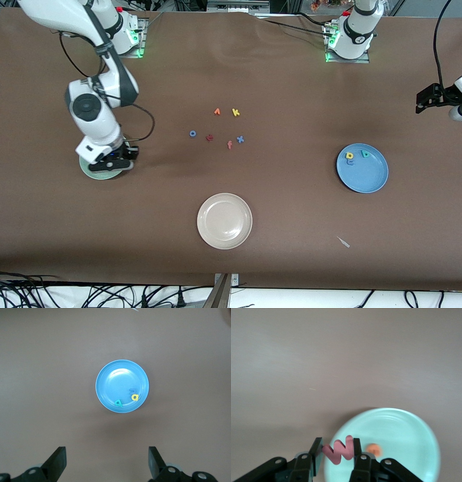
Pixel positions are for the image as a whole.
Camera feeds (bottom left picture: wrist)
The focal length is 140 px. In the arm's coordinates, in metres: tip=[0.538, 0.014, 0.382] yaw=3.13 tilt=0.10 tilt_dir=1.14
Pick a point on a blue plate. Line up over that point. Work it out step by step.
Blue plate: at (116, 380)
Going straight down, the gripper lands at: (117, 395)
Offset right in the picture ≈ -0.007 m
Offset up in the picture ≈ 0.055 m
Picture right, in the arm's axes = (cos(yaw), sin(yaw)) = (cos(3.13), sin(3.13)) = (-1.000, 0.012)
Picture up, in the arm's axes = (-sin(yaw), cos(yaw)) = (-0.012, -1.000)
Move = offset right · picture right + offset up · picture up = -0.007 · (-1.000, 0.012) + 0.055 · (-0.012, -1.000) = (0.006, -0.055) m
New position = tip + move = (0.538, 0.014) + (0.006, -0.055) = (0.544, -0.041) m
Distance to move = √(0.006² + (-0.055)²) = 0.055 m
Already lined up (within 0.02 m)? 0.055 ≥ 0.02, so no
